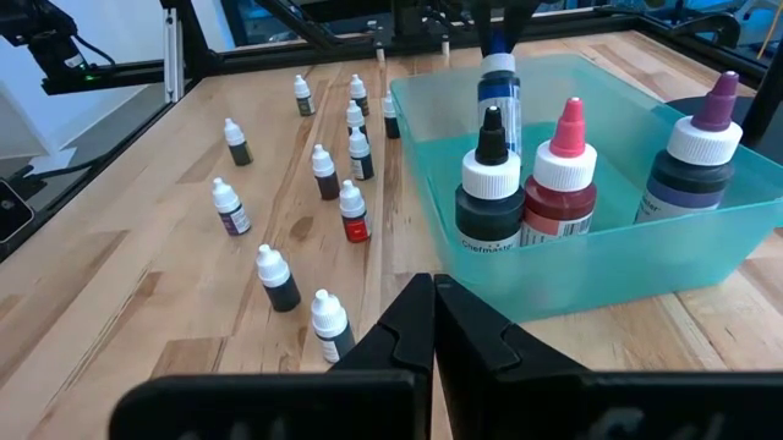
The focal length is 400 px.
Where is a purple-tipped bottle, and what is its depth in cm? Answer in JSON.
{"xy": [691, 172], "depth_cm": 19.2}
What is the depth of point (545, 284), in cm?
20.3
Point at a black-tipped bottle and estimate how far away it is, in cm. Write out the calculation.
Location: (491, 194)
Edge pixels: (463, 179), (519, 179)
Size in the image = 519 - 463 = 56 px
Actual size ≈ 2.6 cm
Depth = focal length * actual size / size in the image = 400 * 2.6 / 56 = 18.6 cm
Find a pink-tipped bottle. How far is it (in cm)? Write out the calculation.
Location: (560, 193)
Edge pixels: (533, 170), (592, 173)
Size in the image = sqrt((592 - 533)^2 + (173 - 170)^2) = 59 px
Actual size ≈ 2.6 cm
Depth = focal length * actual size / size in the image = 400 * 2.6 / 59 = 17.6 cm
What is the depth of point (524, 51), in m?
0.610
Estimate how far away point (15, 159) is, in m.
2.205
